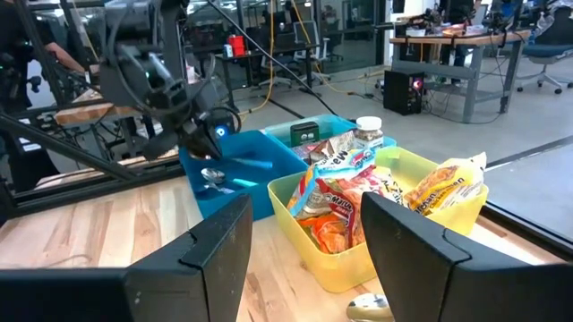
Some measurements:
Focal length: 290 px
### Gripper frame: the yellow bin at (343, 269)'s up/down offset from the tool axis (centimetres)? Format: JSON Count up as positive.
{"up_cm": -16.7}

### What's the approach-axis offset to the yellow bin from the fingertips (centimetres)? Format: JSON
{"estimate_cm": 15.7}

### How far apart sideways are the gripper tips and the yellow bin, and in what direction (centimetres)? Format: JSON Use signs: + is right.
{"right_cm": 5.3}

